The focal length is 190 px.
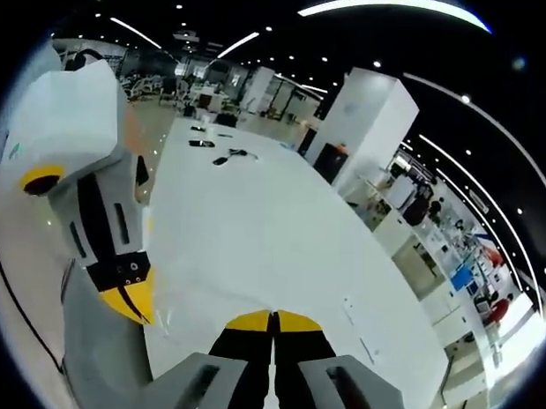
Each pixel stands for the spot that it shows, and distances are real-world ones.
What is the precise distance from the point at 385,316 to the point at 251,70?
6.860m

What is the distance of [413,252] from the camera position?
3568mm

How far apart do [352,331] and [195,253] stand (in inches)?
20.92

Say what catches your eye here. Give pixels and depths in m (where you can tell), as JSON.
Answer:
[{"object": "clear plastic zip bag", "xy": [165, 320]}, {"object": "white table", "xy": [253, 224], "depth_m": 0.667}]

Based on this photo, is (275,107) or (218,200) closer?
(218,200)

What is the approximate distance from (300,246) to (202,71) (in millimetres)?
6538

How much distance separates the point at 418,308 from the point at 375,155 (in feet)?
8.681

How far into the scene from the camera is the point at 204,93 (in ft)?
13.933

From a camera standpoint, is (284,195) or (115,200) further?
(284,195)

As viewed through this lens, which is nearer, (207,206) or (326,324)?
(326,324)

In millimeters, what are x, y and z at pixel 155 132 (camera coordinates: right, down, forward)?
(-2266, -1460, 2924)

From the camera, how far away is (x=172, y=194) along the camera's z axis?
60.7 cm

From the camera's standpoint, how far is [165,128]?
324.0 centimetres

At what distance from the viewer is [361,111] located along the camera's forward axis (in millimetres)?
2495

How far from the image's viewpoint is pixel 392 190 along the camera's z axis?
2230 mm

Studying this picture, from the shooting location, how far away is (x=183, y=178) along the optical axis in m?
0.708

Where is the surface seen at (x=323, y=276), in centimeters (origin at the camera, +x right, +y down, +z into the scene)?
(17.6, 24.8, 59.7)

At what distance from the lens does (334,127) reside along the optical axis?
2956mm
